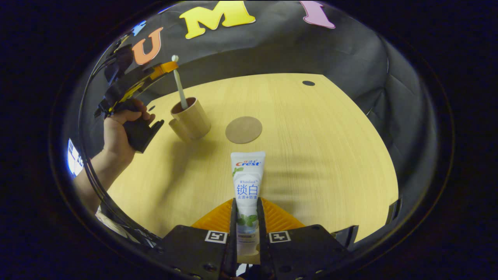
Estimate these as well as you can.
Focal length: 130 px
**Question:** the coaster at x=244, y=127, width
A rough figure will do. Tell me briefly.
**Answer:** To fit around the coaster at x=244, y=127, the fingers should spread 97 mm.

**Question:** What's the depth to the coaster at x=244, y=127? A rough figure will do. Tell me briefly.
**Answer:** From where the picture was taken, the coaster at x=244, y=127 is about 334 mm away.

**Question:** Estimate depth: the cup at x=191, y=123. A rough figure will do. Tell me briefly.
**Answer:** Looking through the camera, the cup at x=191, y=123 is about 293 mm away.

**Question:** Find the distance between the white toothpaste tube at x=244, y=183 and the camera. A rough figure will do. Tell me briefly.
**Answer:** In camera coordinates, the white toothpaste tube at x=244, y=183 has a depth of 148 mm.

